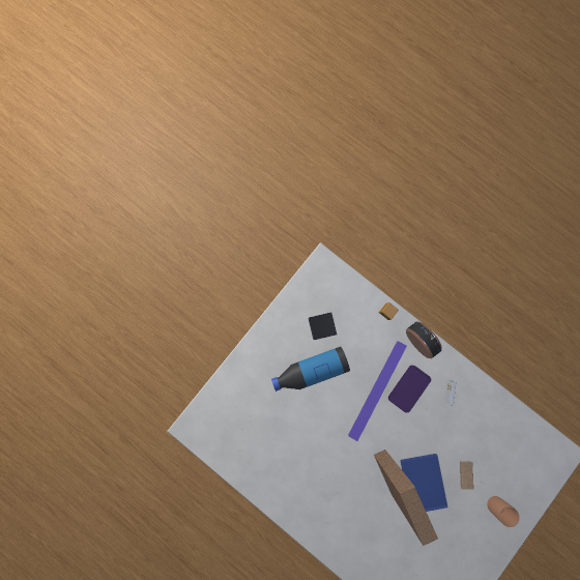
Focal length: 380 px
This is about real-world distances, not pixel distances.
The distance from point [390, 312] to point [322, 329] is 16.7 cm.
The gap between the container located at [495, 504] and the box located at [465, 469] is 4.5 cm.
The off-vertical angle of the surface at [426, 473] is 90°.
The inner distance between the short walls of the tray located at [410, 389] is 9.4 cm.
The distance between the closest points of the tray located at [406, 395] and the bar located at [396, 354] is 1.9 cm.
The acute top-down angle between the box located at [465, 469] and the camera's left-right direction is 90°.
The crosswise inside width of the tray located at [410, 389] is 4.9 cm.
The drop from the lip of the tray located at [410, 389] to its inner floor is 0.8 cm.
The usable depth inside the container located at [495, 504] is 4.9 cm.
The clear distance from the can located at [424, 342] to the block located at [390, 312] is 4.0 cm.
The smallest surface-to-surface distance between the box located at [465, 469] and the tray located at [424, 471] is 4.1 cm.
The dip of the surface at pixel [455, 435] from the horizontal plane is 0°.
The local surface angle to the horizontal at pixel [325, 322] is 0°.
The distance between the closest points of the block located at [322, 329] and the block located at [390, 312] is 11.6 cm.
